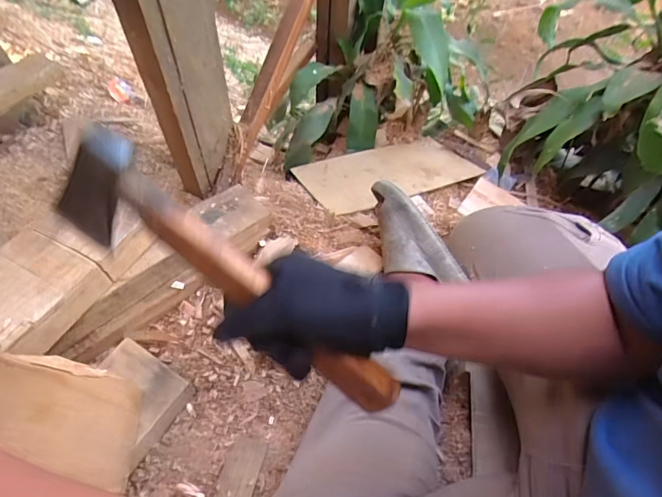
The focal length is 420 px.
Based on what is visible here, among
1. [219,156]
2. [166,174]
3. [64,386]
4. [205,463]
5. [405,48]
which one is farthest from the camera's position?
[405,48]

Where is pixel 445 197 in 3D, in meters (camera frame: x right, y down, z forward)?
(0.251, -0.111, 0.913)

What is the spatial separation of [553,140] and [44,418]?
86.6cm

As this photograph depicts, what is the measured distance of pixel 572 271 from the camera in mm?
391

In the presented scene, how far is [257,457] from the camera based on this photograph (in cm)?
54.1

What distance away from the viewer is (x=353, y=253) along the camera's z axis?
0.707m

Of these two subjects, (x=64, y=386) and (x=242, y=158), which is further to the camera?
(x=242, y=158)

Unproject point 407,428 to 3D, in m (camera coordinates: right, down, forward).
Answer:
(0.085, 0.199, 0.463)

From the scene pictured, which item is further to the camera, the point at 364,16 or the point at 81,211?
the point at 364,16

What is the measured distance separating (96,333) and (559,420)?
587 mm

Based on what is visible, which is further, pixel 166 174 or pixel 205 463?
pixel 166 174

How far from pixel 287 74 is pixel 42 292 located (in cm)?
77.5

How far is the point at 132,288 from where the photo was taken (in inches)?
22.81

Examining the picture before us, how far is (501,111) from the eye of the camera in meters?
0.951

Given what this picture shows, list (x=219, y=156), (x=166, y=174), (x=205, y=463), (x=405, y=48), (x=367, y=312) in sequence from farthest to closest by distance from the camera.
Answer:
(x=405, y=48) > (x=166, y=174) > (x=219, y=156) > (x=205, y=463) > (x=367, y=312)

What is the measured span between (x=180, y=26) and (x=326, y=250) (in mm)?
402

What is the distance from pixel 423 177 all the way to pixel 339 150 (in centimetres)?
27.3

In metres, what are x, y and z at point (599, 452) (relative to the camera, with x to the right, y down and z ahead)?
(0.221, 0.168, 0.344)

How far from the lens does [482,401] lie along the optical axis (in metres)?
0.592

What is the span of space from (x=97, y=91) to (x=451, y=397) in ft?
3.892

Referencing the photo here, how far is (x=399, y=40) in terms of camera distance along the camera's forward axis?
99.1cm

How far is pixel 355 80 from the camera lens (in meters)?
1.007

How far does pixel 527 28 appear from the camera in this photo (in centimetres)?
231.1
